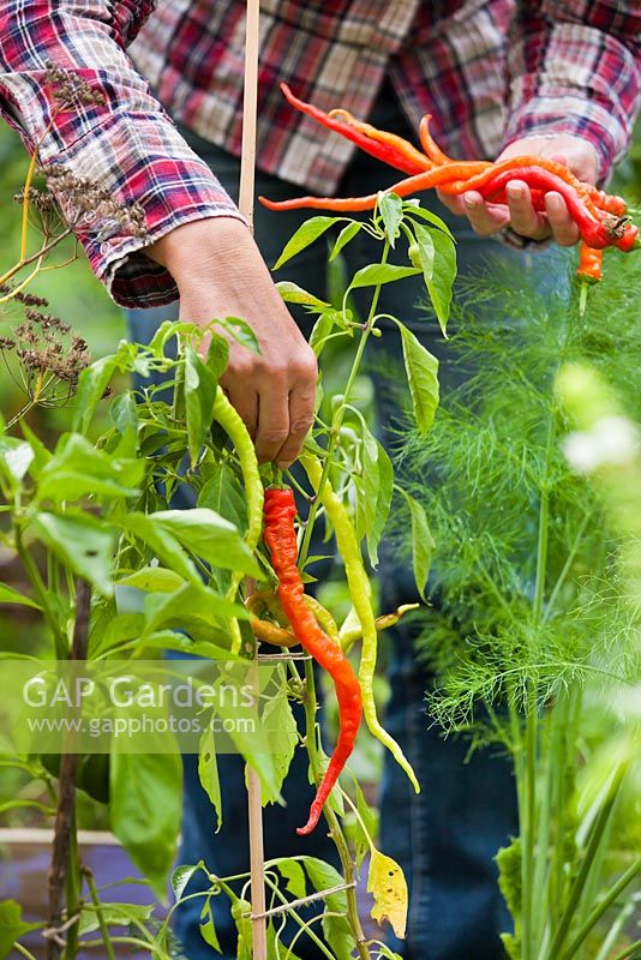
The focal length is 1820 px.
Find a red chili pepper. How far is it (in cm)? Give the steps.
Position in the image: (311, 637)
Edge pixels: (275, 489), (313, 827)
Apparent size = √((313 − 275)² + (827 − 489)²) = 340 px
Physical size ≈ 21.8 cm
Depth = focal length × physical size ÷ apparent size = 1820 × 21.8 ÷ 340 = 116.7 cm
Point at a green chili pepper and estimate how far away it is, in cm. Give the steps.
Position in the image: (360, 607)
Edge pixels: (312, 456), (418, 792)
Apparent size = √((418 − 312)² + (792 − 456)²) = 352 px
Physical size ≈ 23.2 cm
Depth = focal length × physical size ÷ apparent size = 1820 × 23.2 ÷ 352 = 120.0 cm
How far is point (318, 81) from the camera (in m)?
1.634
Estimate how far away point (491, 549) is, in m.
1.589
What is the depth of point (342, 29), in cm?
161.0
